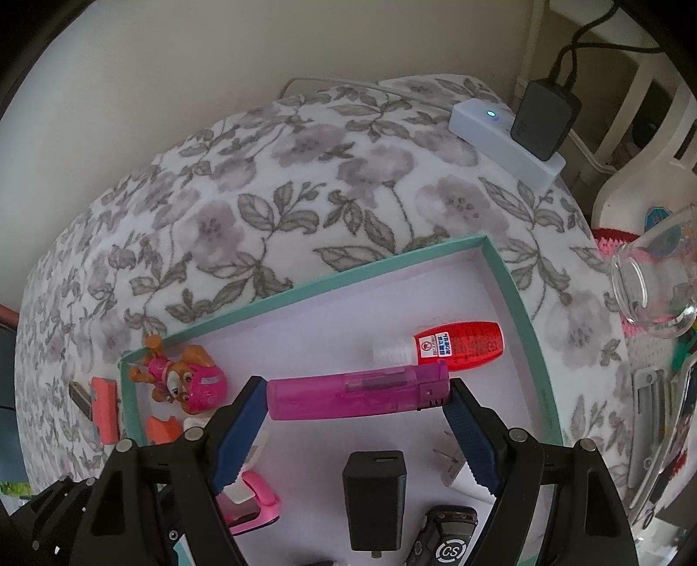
Prompt: From where this photo was taken, how far away is the black charger at [376, 499] in centimetres?
Response: Estimated at 10.2cm.

Prompt: Please verify whether the lens is less than 7cm from the pink case at [251, 507].
Response: no

Prompt: From where the camera sits, does the white power strip at [501, 139] lie nearer than the black adapter at [545, 122]?
Response: no

Prompt: So how far away from us is the teal-rimmed box lid at [519, 305] in this picture in centimetres?
Response: Roughly 13.6cm from the viewpoint.

Prompt: Which is further off, the purple lighter at [357, 392] or the red bottle at [462, 346]?
Response: The red bottle is more distant.

Prompt: depth from camera for the spot at pixel [329, 509]
Use centimetres.
Response: Maybe 13.7cm.

